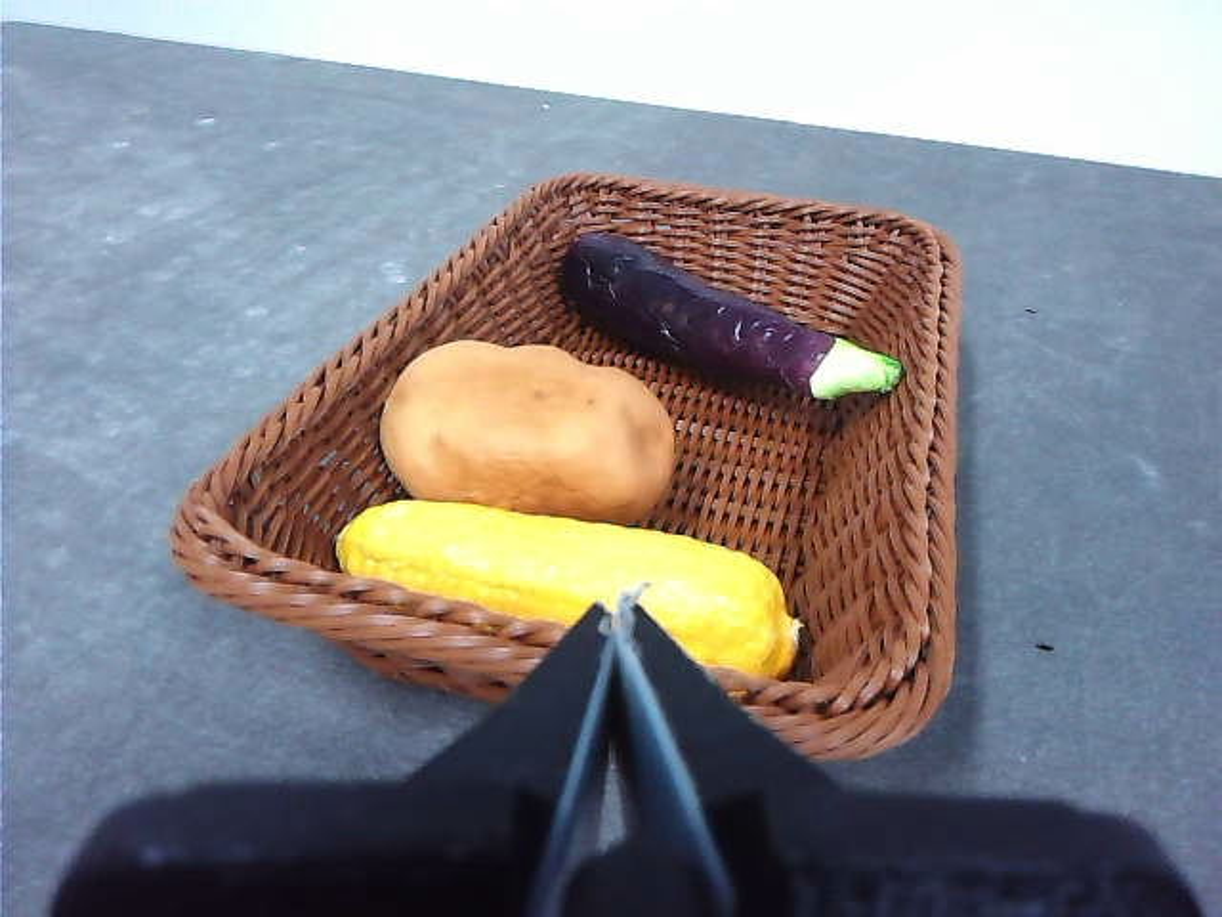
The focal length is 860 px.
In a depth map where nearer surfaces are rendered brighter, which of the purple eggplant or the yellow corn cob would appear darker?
the purple eggplant

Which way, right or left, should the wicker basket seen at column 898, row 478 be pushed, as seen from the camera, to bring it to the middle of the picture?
left

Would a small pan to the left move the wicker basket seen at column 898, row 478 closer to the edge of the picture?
yes

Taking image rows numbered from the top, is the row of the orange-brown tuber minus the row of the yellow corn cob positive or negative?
negative

